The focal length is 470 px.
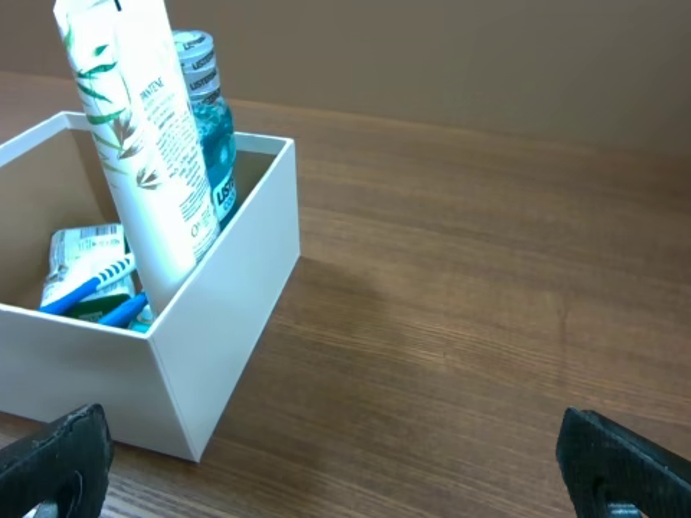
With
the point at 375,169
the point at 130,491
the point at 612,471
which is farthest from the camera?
the point at 375,169

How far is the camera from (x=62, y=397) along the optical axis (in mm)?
233

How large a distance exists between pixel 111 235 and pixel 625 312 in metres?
0.388

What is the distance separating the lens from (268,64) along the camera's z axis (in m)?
0.607

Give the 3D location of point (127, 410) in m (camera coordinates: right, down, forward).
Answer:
(-0.105, 0.073, 0.225)

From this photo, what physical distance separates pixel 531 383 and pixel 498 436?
0.048 m

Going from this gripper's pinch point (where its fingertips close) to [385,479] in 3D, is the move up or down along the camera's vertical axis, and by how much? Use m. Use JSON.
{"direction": "down", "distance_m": 0.082}

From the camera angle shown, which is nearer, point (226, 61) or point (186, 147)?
point (186, 147)

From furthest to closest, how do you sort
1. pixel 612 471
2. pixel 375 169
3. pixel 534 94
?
pixel 534 94, pixel 375 169, pixel 612 471

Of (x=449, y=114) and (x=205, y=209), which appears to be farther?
(x=449, y=114)

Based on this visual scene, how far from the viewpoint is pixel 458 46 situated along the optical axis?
0.535 meters

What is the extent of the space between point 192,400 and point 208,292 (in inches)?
2.14

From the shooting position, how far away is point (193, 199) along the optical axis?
0.222 meters

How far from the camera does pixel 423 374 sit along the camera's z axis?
297 mm

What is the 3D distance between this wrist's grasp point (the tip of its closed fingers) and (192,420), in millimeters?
165

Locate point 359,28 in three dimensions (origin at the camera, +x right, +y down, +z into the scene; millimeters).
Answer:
(16, -274, 551)

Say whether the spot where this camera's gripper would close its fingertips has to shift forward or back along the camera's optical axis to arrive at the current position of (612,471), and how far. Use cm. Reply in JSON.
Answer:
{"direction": "back", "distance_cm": 1.7}

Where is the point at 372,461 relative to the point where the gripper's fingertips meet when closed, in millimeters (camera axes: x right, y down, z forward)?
(14, 75, 158)

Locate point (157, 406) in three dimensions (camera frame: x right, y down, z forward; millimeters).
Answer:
(-86, 68, 214)

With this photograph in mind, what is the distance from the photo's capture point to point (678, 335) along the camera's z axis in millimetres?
328

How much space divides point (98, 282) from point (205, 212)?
0.124 metres

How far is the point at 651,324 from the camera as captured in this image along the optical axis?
33.6cm

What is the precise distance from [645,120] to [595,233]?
210 mm

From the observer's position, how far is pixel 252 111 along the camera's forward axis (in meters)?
0.619

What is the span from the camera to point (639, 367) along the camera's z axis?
0.306 metres

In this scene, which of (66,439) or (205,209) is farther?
(205,209)

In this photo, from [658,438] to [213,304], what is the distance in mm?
261
